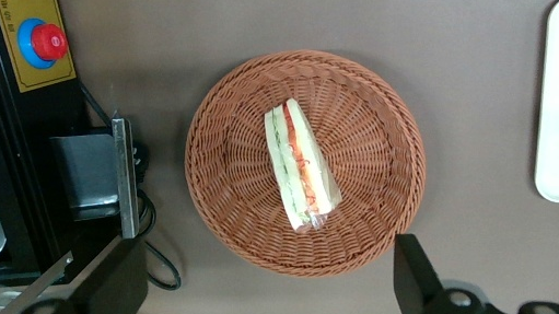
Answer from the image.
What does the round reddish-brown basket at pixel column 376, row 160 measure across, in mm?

292 mm

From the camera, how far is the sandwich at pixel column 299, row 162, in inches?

18.7 in

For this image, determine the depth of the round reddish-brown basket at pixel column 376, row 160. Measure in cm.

54.9 cm

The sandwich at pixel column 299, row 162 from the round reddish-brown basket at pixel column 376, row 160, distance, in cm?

12.0 cm

